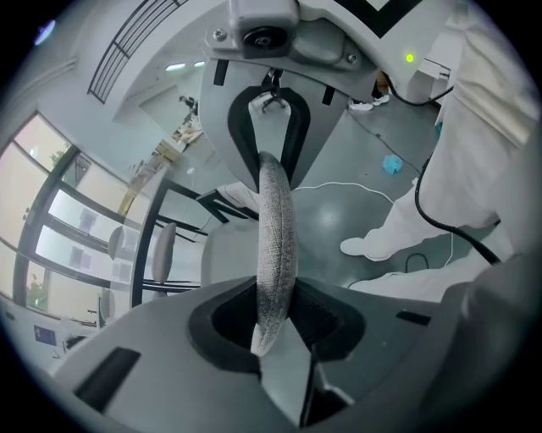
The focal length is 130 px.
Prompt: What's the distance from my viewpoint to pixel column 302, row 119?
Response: ~0.2 feet

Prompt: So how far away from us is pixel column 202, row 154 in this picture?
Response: ~7.9 feet

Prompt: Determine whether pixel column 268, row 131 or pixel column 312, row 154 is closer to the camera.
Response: pixel column 312, row 154

